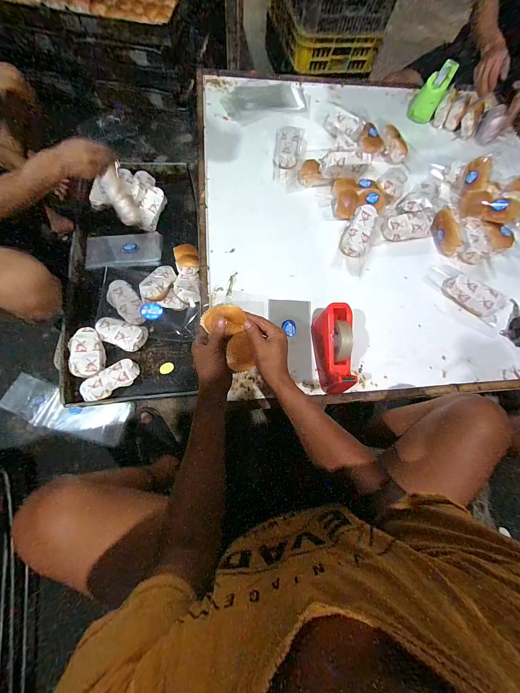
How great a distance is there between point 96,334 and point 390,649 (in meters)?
0.812

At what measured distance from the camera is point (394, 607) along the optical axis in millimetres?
197

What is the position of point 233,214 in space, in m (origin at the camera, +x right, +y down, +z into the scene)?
(-0.080, -0.395, 0.797)

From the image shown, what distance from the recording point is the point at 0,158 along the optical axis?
73.4cm

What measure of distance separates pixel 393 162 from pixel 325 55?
904mm

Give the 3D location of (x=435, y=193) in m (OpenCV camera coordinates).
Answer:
(0.550, -0.478, 0.830)

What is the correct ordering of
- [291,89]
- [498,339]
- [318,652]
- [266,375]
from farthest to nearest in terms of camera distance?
[291,89] > [498,339] > [266,375] > [318,652]

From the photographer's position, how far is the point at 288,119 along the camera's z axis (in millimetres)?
969

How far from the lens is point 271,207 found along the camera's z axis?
2.681 ft

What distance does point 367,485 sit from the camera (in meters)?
0.402

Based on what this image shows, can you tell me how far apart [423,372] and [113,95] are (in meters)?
1.713

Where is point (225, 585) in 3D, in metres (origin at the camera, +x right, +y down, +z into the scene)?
(-0.034, 0.238, 0.263)

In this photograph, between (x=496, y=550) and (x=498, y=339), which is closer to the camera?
(x=496, y=550)

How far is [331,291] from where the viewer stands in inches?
29.15

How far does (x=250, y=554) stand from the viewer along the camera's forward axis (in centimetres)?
34.9

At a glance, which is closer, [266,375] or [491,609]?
[491,609]

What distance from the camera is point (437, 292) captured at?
30.25 inches

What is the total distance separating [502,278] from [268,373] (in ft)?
2.702

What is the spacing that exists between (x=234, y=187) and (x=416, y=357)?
735 mm

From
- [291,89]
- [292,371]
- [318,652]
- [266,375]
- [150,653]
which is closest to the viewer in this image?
[318,652]

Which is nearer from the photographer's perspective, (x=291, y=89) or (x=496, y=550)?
(x=496, y=550)

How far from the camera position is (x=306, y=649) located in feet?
0.556

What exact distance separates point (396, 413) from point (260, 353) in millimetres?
346
